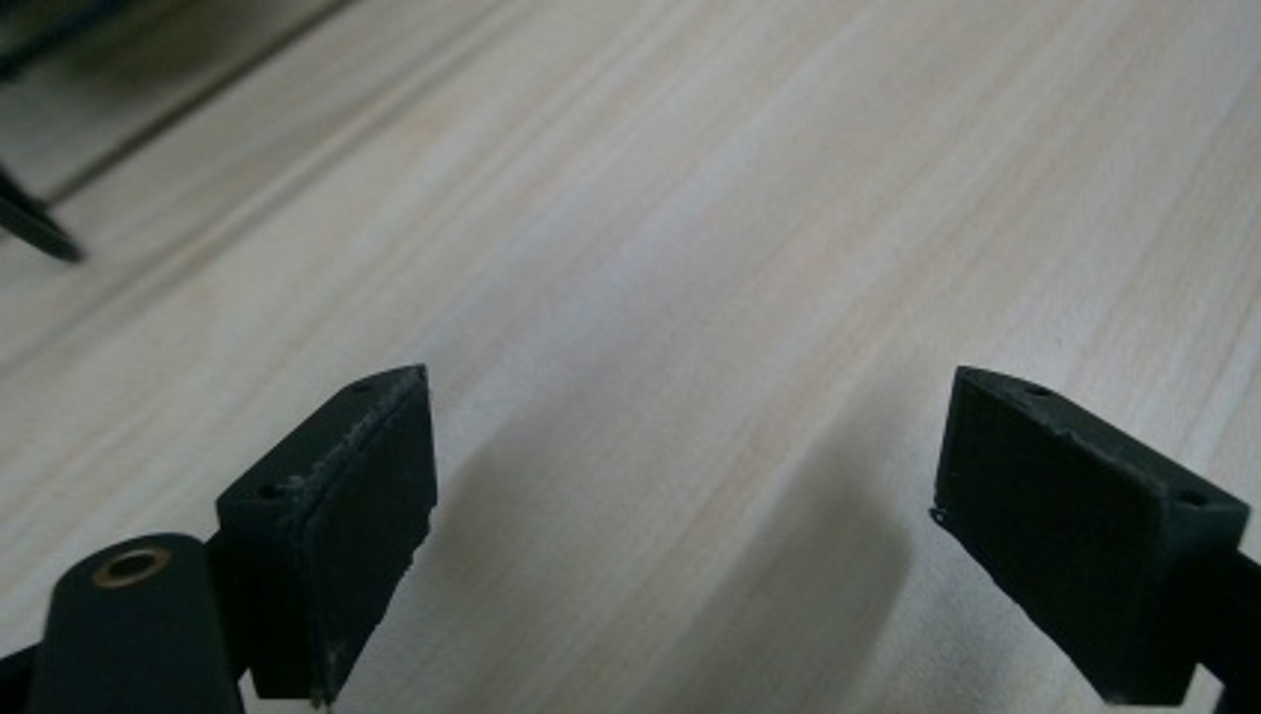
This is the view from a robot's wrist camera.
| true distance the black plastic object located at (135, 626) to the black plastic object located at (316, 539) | 17 mm |
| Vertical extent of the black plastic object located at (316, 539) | 43 mm |
